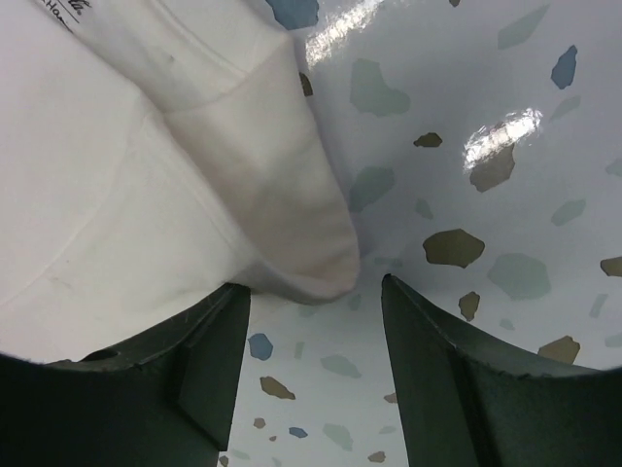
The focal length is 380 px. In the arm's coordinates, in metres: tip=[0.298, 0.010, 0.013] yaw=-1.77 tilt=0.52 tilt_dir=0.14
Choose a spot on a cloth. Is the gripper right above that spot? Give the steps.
Cloth: at (130, 201)
Spot straight below the gripper: (315, 285)
Gap right in the image ≈ -0.072 m
Gap up in the image ≈ 0.031 m
Image right, in the arm's axes = (cos(yaw), sin(yaw)) = (cos(-1.77), sin(-1.77)) = (-0.198, -0.980)
Image up, in the arm's axes = (-sin(yaw), cos(yaw)) = (0.980, -0.198)
Move = gap right × image right + gap up × image up = -0.072 × (-0.198, -0.980) + 0.031 × (0.980, -0.198) = (0.045, 0.064) m
Target = tip + move = (0.298, 0.010) + (0.045, 0.064) = (0.343, 0.074) m
Length of the move = √(0.045² + 0.064²) = 0.078 m
Lined up (within 0.02 m)? 0.078 ≥ 0.02, so no
